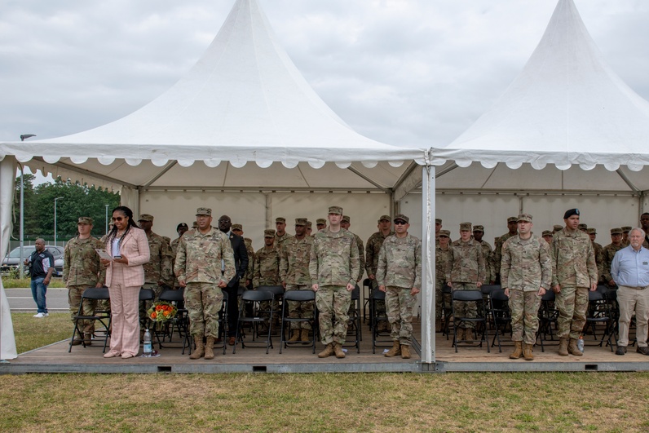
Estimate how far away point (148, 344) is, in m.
6.336
